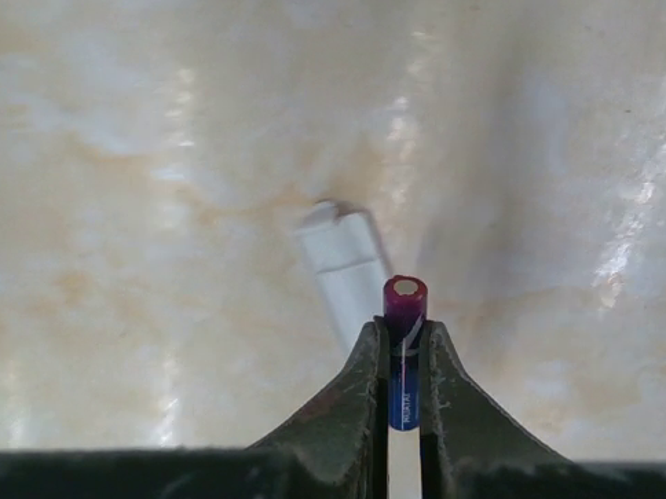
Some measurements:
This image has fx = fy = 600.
Input: For this image, determine the depth of the surface at x=101, y=314.
Output: 21.8 cm.
Input: Farther one, the dark blue-purple battery at x=403, y=312 or the white back cover at x=344, y=271?
Output: The white back cover.
Input: What depth does the camera see the surface at x=7, y=161 at?
Output: 20.5 cm.
Input: At what distance from the camera does the surface at x=496, y=271 appear?
Output: 16.7 cm.
Input: Which one is farther, camera-wise: the surface at x=548, y=267 or the surface at x=218, y=303?
Output: The surface at x=218, y=303.
Input: Which is closer to where the photo was taken from, the surface at x=460, y=454 or the surface at x=417, y=43?
Output: The surface at x=460, y=454.
